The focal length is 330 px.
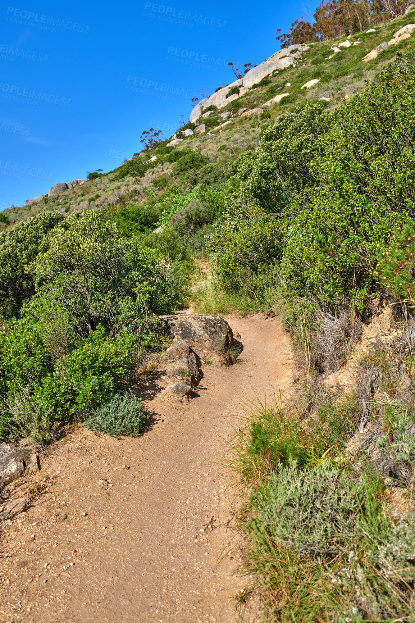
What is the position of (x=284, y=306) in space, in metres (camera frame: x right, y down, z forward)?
(1.58, -0.11, 6.76)

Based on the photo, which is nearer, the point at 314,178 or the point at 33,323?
the point at 33,323

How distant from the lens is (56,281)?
6.01 m

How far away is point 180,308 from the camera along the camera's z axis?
1038cm

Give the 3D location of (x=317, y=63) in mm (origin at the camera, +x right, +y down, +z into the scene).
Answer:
(11091, -25031, 33375)

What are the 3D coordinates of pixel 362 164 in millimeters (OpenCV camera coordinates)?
(2254, -2138, 4812)

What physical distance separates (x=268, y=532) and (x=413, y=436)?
130cm

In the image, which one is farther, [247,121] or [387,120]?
[247,121]

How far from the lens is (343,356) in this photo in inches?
171

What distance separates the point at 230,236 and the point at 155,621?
866 cm

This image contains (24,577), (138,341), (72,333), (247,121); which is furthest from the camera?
(247,121)

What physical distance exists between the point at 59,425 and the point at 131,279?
3.32m

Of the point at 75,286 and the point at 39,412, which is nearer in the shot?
the point at 39,412

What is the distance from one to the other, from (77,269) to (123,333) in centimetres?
180

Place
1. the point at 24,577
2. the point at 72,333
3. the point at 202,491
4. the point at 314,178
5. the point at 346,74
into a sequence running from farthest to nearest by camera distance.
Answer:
the point at 346,74 > the point at 314,178 > the point at 72,333 > the point at 202,491 > the point at 24,577

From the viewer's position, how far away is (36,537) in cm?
292

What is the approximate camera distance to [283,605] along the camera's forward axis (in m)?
2.06

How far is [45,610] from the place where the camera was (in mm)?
2309

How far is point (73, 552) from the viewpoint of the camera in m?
2.79

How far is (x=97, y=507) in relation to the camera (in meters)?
3.30

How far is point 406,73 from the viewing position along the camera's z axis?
614cm

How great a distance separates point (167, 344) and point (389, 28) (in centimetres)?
4063

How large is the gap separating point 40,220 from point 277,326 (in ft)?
29.1
